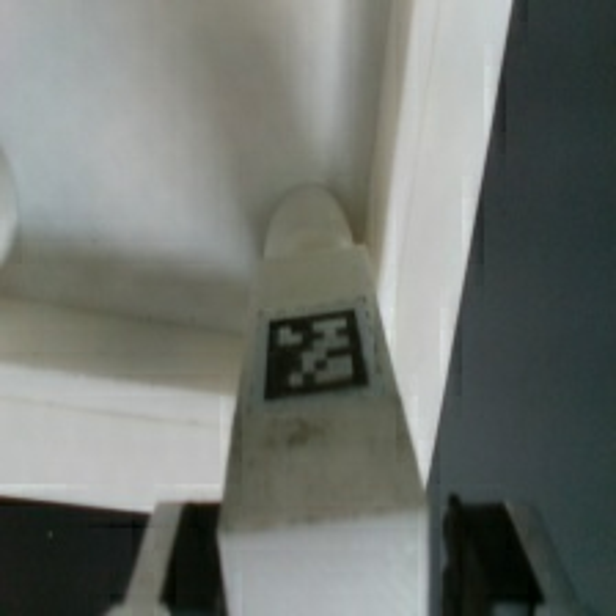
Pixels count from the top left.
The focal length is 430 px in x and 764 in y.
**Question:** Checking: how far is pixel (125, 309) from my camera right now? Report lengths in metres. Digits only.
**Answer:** 0.154

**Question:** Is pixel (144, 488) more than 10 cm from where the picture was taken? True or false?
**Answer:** true

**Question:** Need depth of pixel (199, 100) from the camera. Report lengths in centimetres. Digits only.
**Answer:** 14.1

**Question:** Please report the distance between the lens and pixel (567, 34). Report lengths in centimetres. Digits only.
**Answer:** 15.0

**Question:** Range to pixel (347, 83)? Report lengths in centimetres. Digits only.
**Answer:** 14.4

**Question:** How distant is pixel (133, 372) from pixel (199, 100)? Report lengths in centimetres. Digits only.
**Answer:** 5.3

